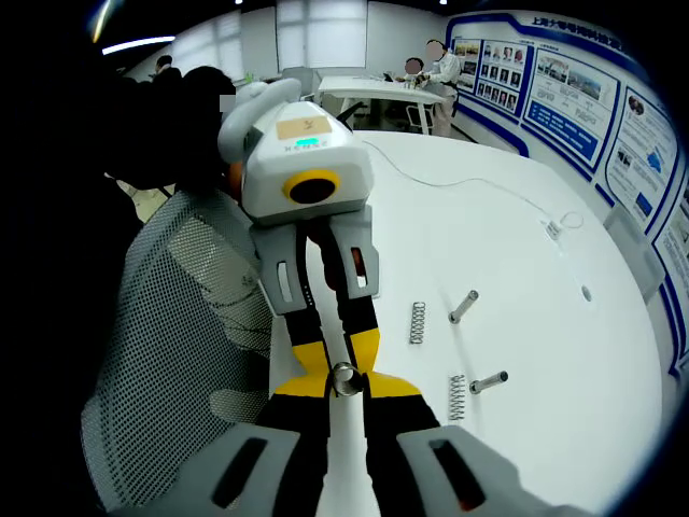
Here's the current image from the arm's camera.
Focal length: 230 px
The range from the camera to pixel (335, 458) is 16.2 cm.
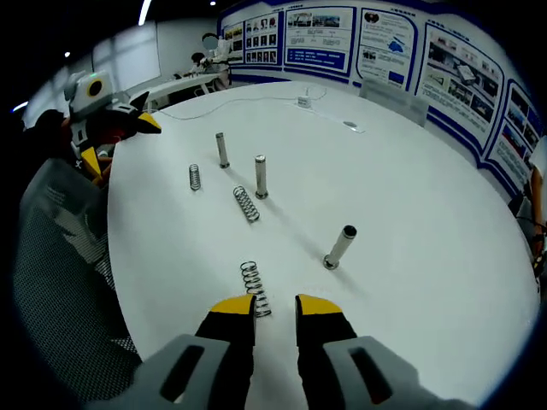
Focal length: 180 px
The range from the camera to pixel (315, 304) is 9.0 cm.
